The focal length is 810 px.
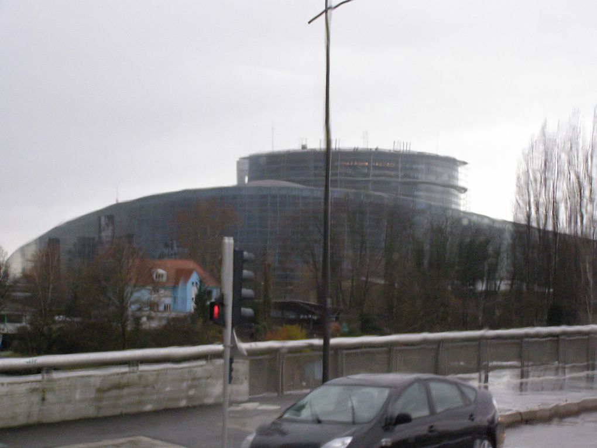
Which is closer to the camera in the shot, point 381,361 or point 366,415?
point 366,415

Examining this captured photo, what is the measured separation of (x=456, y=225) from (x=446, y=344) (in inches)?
2072

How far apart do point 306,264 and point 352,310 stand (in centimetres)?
1189

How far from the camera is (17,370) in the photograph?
534 inches

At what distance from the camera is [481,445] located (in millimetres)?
10344

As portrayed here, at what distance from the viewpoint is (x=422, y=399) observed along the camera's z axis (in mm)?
9773

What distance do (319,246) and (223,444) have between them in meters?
57.4

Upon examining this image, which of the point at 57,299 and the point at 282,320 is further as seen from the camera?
the point at 282,320

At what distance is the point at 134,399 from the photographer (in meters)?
14.7

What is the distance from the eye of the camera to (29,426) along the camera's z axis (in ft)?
42.9

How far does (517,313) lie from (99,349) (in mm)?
30839

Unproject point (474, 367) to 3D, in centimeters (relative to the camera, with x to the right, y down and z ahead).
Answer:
(495, 404, 2272)

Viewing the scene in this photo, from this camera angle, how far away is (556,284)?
196 ft

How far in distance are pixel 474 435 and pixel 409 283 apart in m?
46.8

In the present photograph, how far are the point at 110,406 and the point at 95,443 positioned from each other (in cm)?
287

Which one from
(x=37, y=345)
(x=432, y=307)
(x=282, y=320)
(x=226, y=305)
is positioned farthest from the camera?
(x=282, y=320)

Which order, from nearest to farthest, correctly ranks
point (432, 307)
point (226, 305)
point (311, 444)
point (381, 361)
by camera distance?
point (311, 444), point (226, 305), point (381, 361), point (432, 307)

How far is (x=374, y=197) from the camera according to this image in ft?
245

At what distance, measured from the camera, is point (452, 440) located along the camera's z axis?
9.81 m

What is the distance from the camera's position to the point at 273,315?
65.2 m

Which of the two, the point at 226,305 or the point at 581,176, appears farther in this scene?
the point at 581,176

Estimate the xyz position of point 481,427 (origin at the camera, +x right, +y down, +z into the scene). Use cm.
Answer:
(235, 261, 1035)

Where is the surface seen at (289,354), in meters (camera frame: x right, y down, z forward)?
(-0.20, 2.89, 17.94)
